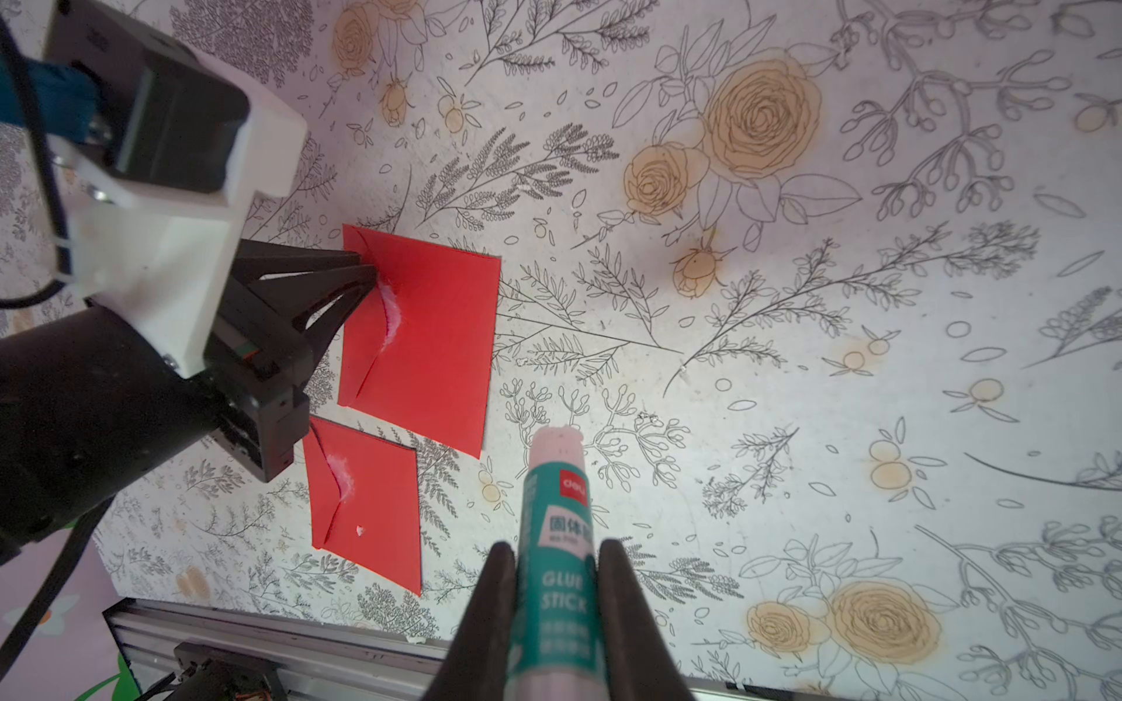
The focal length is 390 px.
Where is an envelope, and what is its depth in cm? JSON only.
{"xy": [418, 332], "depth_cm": 22.5}
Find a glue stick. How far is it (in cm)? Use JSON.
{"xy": [555, 663], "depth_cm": 6.0}
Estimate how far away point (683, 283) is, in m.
0.17
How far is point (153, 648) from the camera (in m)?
0.43
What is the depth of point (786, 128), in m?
0.14
